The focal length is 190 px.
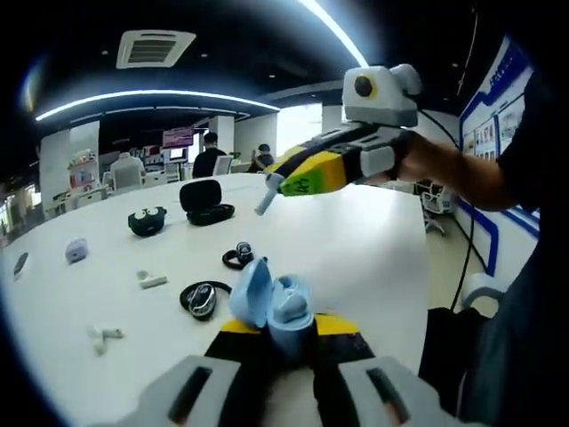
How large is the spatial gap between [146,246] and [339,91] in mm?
5015

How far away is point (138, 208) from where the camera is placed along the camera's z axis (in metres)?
0.40

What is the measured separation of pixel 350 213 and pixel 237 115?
6623 millimetres

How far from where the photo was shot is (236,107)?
15.701 ft

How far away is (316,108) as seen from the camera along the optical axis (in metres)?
4.42

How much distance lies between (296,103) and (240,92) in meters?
1.71

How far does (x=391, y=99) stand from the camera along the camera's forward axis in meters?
0.12

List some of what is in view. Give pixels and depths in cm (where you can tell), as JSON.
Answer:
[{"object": "open black case", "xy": [204, 200], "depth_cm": 32.5}, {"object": "pale blue earbud case", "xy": [274, 307], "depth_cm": 8.1}, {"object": "small lilac case", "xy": [76, 250]}, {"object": "white table", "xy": [356, 240], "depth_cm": 24.9}]

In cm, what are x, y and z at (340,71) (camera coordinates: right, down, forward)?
(102.0, -304.7, 270.6)

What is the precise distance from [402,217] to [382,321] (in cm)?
31.3

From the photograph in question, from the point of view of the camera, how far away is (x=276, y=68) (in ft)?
8.69

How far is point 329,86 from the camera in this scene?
331.6 cm

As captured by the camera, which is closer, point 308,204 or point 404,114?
point 404,114

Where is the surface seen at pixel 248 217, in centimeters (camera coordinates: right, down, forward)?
(-7.3, -1.3, 33.5)

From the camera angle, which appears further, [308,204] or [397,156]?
[308,204]

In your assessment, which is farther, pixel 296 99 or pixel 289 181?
pixel 296 99

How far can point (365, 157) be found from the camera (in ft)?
0.41

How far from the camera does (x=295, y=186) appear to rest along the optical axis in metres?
0.13
